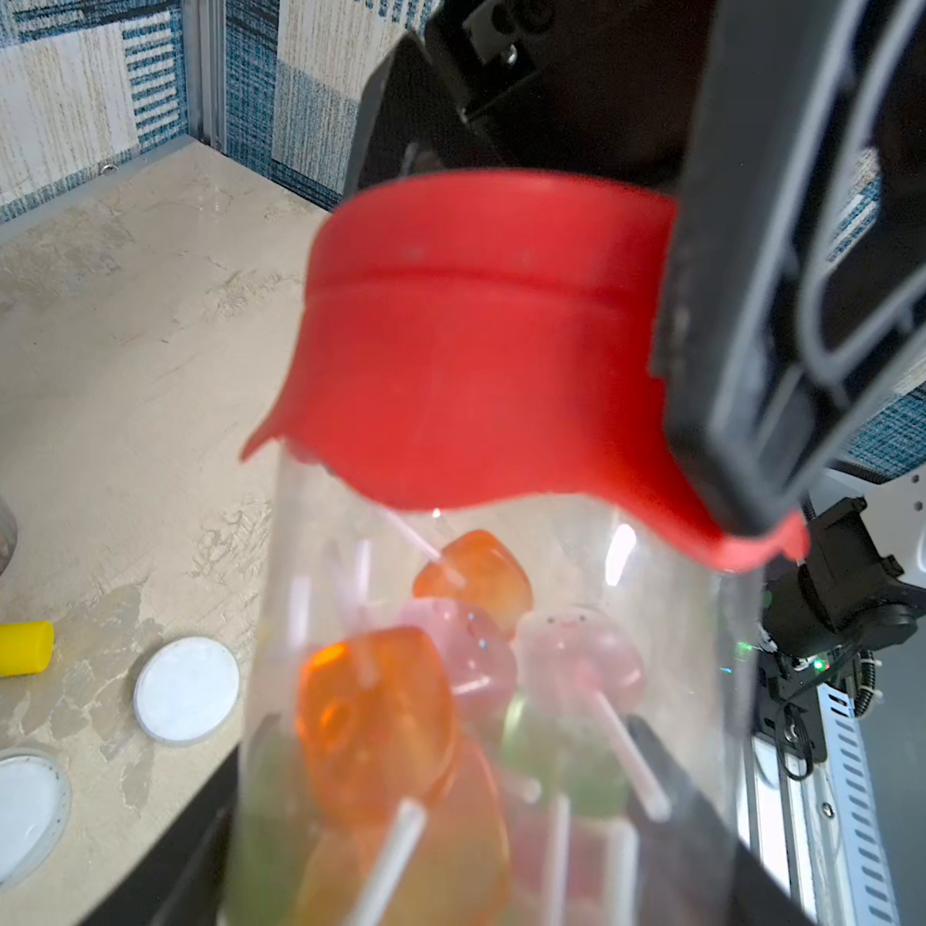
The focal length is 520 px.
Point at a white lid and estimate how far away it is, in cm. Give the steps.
Position in the image: (190, 677)
Edge pixels: (152, 656), (220, 724)
Size in the image = √((220 − 152)² + (724 − 656)²) = 96 px
True size ≈ 5.3 cm
Distance = focal length × true size ÷ size in the image = 520 × 5.3 ÷ 96 = 28.7 cm
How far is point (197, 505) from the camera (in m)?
0.362
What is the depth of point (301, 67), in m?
0.583
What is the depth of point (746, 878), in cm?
6.0
